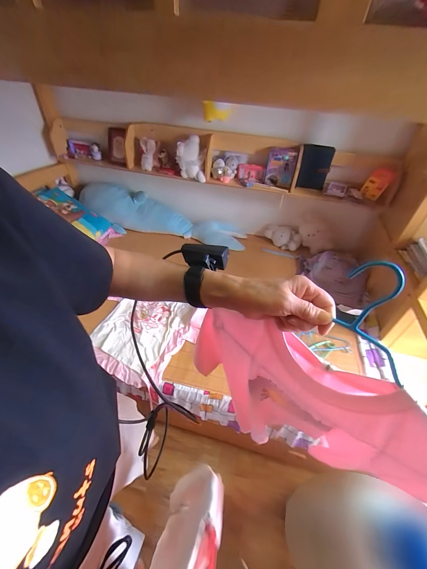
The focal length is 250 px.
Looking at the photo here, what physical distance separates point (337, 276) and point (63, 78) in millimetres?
1478

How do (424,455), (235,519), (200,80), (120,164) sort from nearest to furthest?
1. (424,455)
2. (200,80)
3. (235,519)
4. (120,164)

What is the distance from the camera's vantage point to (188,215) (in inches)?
69.71

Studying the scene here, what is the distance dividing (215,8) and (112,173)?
1.46 meters

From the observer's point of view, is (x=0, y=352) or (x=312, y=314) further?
(x=312, y=314)

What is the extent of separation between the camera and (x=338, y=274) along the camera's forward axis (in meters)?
1.49

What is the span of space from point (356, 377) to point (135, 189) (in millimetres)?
1738

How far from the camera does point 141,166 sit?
161.9 centimetres

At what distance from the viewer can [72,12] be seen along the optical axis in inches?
18.34

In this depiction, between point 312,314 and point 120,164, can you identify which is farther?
point 120,164

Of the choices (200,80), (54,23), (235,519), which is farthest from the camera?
(235,519)

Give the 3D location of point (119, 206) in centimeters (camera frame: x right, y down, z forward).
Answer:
(-66.9, -55.6, 179.8)

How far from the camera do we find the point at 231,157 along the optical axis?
5.106 feet

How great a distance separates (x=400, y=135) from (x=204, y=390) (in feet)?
4.71

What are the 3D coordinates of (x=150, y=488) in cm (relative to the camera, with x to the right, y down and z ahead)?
(-27.0, 87.1, 107.8)

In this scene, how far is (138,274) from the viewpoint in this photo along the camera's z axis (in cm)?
37.8

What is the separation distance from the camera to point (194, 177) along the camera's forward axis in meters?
1.54

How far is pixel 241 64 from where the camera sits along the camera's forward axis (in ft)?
2.01

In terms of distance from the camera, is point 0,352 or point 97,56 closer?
point 0,352

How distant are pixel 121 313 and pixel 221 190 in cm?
96.6

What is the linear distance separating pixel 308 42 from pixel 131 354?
1.09 m

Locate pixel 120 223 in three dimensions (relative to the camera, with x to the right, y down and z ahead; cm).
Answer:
(-67.8, -44.8, 183.8)

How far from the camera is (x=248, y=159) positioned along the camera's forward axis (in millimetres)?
1600
